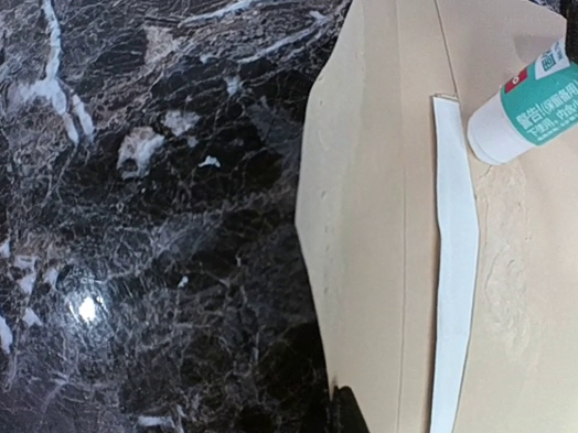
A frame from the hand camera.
1. Placing a thin print of this photo face up on a lightbox and looking down, which side would the white strip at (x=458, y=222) appear on: left or right?
[A] right
[B] left
[A]
2. Which of left or right would make the claim 'the white strip isn't on the gripper's ___' the truth, judging by the camera view?
[A] left
[B] right
[A]
3. If the image were displayed upside down on a monitor, which of the envelope or the white strip would a viewer see further down the screen?
[A] the envelope
[B] the white strip
[A]
